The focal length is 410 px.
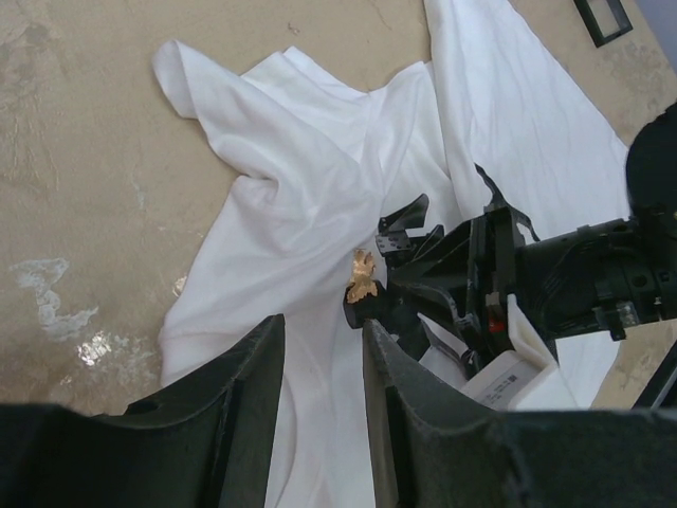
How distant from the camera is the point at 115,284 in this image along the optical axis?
0.285m

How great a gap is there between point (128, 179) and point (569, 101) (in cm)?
47.5

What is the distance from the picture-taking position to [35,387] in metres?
0.261

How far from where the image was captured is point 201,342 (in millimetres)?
296

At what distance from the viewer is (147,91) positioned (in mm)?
309

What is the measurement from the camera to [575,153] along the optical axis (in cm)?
47.1

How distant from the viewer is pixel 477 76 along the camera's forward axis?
1.377 feet

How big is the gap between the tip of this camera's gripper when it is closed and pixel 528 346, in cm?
9.5

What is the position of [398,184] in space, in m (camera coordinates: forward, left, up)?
(0.373, -0.048, 0.066)

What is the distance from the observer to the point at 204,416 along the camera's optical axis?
2.53 inches

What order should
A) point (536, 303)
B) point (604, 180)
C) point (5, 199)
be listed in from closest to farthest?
point (536, 303)
point (5, 199)
point (604, 180)

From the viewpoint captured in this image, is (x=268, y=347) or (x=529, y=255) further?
(x=529, y=255)

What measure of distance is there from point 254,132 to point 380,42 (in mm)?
171

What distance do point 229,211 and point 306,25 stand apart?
0.186m

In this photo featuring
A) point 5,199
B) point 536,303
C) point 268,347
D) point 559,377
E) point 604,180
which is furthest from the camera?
point 604,180

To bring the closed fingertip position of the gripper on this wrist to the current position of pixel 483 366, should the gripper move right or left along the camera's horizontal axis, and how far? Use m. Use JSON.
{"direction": "right", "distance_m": 0.079}

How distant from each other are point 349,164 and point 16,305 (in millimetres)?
249

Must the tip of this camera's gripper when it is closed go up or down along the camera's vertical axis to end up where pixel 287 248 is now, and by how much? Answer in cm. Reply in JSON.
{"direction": "up", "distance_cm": 3.1}

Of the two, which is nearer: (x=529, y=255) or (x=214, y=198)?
(x=529, y=255)

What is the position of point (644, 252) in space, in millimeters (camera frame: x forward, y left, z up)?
(196, -144, 2)

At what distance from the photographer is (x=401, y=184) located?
374 millimetres

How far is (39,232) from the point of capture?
0.893 feet

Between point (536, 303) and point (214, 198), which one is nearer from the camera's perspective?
point (536, 303)

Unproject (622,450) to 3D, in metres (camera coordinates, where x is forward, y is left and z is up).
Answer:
(0.032, -0.022, -0.015)

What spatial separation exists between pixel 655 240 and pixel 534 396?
0.272ft

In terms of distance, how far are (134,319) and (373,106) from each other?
0.265m

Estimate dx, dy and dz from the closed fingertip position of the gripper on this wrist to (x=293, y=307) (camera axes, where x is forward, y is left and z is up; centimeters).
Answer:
(16.9, 3.2, -1.4)
